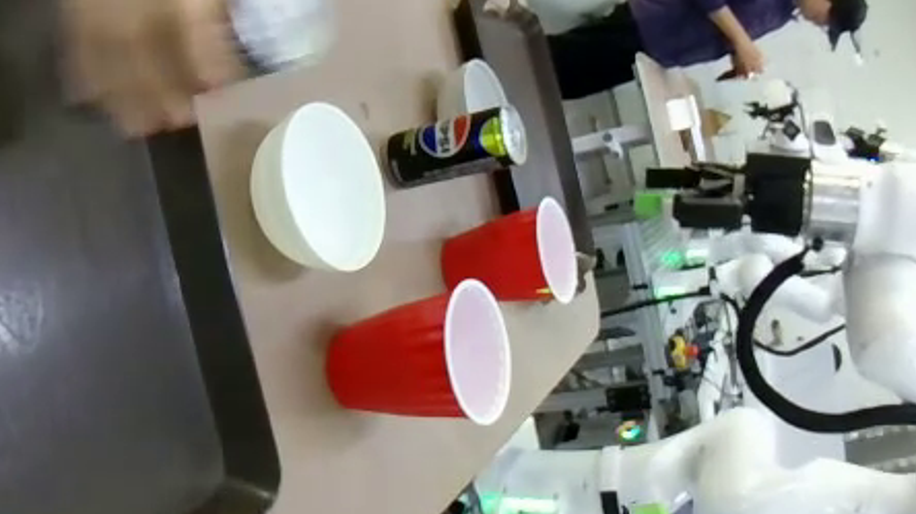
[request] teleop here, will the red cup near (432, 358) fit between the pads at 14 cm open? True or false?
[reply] True.
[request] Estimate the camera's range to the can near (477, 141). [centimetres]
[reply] 59.3 cm.
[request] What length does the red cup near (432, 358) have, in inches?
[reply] 5.0 in.
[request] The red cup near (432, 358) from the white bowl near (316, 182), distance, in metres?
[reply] 0.132 m.
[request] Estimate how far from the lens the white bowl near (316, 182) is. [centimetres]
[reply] 47.3 cm.
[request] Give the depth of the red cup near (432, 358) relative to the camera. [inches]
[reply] 17.9 in.
